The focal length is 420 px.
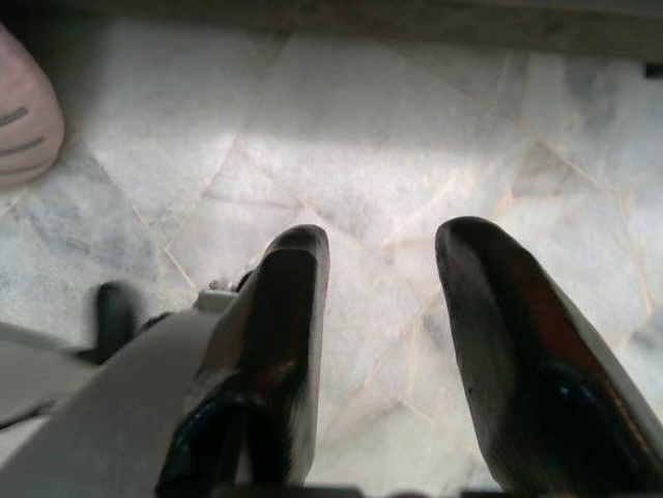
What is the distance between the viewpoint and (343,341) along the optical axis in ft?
2.098

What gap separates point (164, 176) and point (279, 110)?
0.653 ft

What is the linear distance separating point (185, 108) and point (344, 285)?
1.172 feet

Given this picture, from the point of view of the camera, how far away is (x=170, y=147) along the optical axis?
2.051 feet

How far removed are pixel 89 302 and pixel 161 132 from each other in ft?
0.910

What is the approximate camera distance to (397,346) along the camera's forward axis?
642mm

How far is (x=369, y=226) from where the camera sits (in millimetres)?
638

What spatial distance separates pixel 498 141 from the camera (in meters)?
0.642

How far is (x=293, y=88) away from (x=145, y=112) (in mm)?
224

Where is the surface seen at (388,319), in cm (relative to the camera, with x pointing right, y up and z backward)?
(8.6, -11.8, -64.0)

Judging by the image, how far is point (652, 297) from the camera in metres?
0.659

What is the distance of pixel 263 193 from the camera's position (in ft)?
2.072

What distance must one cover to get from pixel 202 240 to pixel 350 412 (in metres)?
0.347

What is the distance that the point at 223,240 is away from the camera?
629mm

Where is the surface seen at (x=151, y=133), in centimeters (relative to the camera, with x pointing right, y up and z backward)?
(-27.0, 16.2, -62.4)

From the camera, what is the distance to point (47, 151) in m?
0.572

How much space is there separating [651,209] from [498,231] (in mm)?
738

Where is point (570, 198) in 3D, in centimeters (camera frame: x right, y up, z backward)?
(37.0, 6.7, -64.8)
